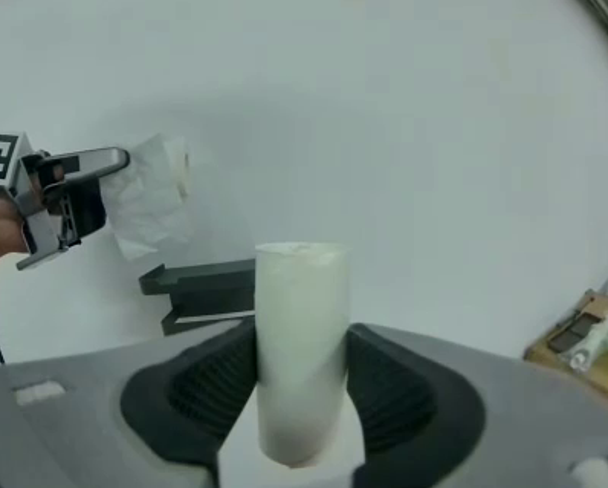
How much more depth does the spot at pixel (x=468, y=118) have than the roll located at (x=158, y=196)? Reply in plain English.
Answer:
Roughly 6.1 inches farther from the camera.
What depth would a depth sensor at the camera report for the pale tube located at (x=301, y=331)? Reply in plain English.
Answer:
3.8 inches from the camera.
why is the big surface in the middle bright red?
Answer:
it isn't red, it's a pale grey-white
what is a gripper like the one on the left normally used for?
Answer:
grabbing and holding things
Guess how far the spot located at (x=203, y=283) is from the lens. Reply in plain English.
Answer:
Depth: 11.1 inches.
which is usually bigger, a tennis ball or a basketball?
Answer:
a basketball
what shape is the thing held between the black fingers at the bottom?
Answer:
it's a cylinder, standing taller than it is wide.
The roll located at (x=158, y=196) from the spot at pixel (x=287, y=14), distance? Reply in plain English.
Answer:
~16.7 inches
